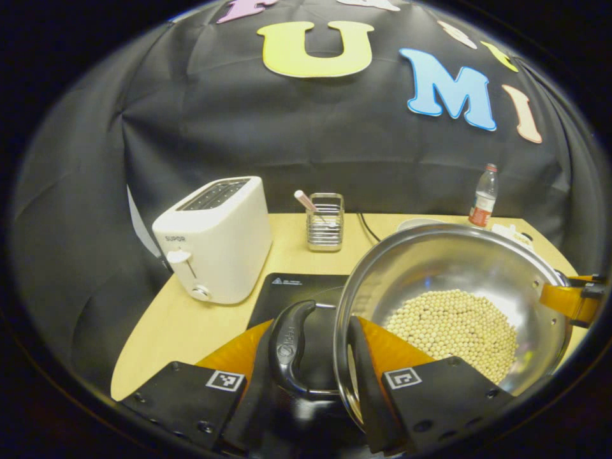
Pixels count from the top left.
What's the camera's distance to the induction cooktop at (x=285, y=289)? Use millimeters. 283 millimeters.
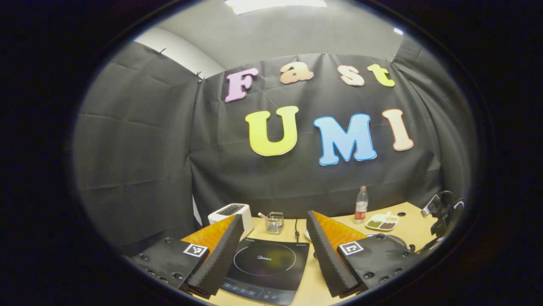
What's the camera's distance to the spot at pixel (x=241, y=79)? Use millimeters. 975 millimeters.
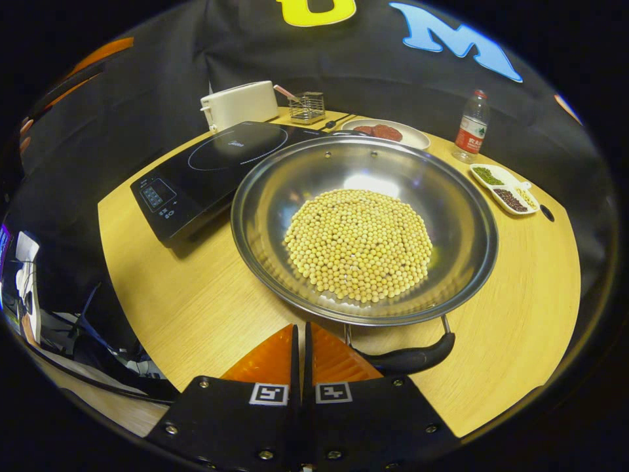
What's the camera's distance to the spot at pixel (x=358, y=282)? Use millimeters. 200 millimeters.
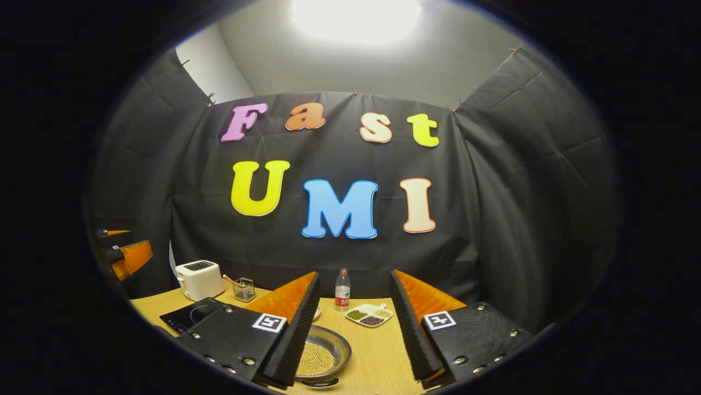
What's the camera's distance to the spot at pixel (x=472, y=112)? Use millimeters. 724 millimeters.
